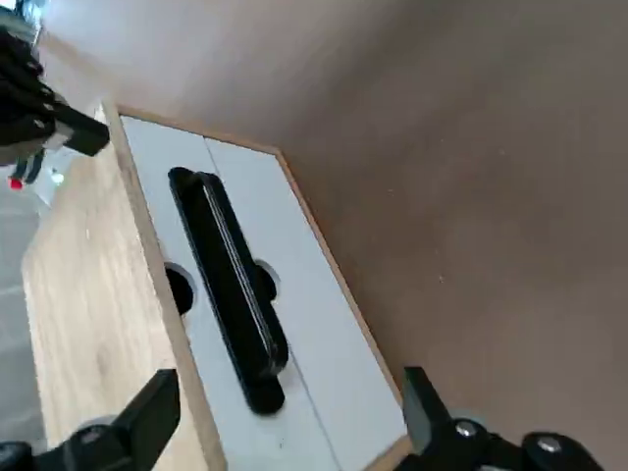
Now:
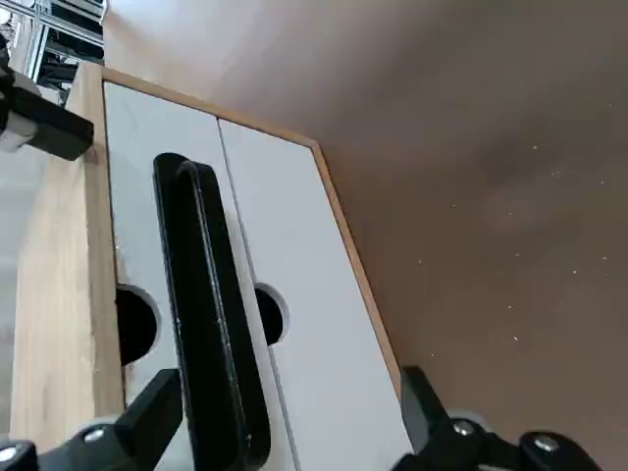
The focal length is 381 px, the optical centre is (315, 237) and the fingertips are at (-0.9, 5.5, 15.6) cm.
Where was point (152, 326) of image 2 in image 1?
[190, 291]
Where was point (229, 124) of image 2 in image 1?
[213, 141]
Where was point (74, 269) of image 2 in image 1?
[124, 256]
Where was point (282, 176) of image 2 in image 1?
[258, 179]
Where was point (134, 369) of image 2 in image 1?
[187, 317]
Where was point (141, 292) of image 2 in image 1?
[180, 269]
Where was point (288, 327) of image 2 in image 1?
[280, 289]
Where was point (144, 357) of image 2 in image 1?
[190, 310]
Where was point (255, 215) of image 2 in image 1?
[245, 211]
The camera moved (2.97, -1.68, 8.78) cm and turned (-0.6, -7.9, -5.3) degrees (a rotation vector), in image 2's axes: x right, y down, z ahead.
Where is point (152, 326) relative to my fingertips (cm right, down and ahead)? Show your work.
In image 1: (190, 291)
Lens distortion: small
Without the rotation = (190, 291) rotated by (0.6, 7.9, 5.3) degrees = (242, 276)
Disparity in x = 242 - 152 = 90 px
Pixels from centre = 242 - 315 = -73 px
Depth = (focal length * move right - pixels from centre * move ahead) / disparity = (381 * 2.97 - (-73) * 8.78) / 90 = (1131.57 - (-640.94)) / 90 = 1772.51 / 90 = 19.7 cm
Right of the camera = (x - centre x) * depth / focal length = (152 - 315) * 19.7 / 381 = -8.4 cm
Down from the camera = (y - centre y) * depth / focal length = (326 - 237) * 19.7 / 381 = 4.6 cm
Offset = (right, down, depth) - fingertips = (-8.4, 4.6, 19.7) - (-0.9, 5.5, 15.6) = (-7.5, -0.9, 4.1) cm
Between the fingers? no
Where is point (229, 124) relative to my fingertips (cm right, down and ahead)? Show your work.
In image 1: (213, 141)
Lens distortion: small
Without the rotation = (213, 141) rotated by (0.6, 7.9, 5.3) degrees = (277, 133)
Disparity in x = 277 - 229 = 48 px
Pixels from centre = 277 - 315 = -38 px
Depth = (focal length * move right - pixels from centre * move ahead) / disparity = (381 * 2.97 - (-38) * 8.78) / 48 = (1131.57 - (-333.64)) / 48 = 1465.21 / 48 = 30.5 cm
Right of the camera = (x - centre x) * depth / focal length = (229 - 315) * 30.5 / 381 = -6.9 cm
Down from the camera = (y - centre y) * depth / focal length = (124 - 237) * 30.5 / 381 = -9.0 cm
Offset = (right, down, depth) - fingertips = (-6.9, -9.0, 30.5) - (-0.9, 5.5, 15.6) = (-6.0, -14.5, 14.9) cm
Between the fingers? no
